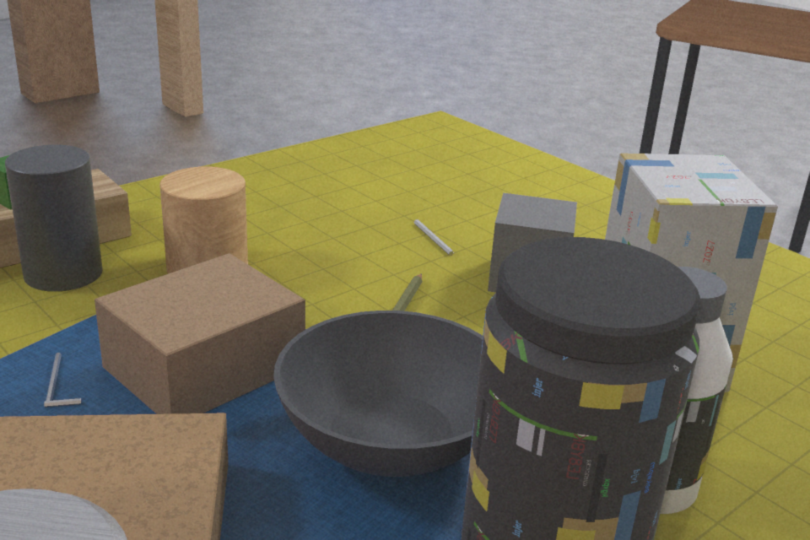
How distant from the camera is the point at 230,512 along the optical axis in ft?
1.431

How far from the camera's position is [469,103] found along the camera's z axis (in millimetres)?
2995

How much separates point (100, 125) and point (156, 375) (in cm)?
232.4

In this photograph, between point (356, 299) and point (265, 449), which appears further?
point (356, 299)

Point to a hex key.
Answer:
(51, 388)

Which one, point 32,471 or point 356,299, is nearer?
point 32,471

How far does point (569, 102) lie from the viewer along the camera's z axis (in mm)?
3059

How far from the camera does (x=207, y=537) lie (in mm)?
377

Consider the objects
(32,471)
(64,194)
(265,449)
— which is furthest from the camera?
(64,194)

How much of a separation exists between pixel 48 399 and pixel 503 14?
3926 millimetres

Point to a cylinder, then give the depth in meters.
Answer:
(55,217), 0.586 meters

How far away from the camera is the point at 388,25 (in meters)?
3.877

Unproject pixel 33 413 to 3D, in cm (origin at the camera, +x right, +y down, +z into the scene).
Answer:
(-19.9, 7.7, 49.5)

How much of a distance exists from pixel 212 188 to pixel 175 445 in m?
0.227

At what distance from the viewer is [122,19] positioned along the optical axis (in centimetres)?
373.1

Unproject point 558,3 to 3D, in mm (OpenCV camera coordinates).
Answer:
(743, -1284, 4453)

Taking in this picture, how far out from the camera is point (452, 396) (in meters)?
0.508

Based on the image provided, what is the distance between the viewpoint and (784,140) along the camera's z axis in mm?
2830

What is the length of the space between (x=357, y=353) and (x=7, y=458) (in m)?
0.189
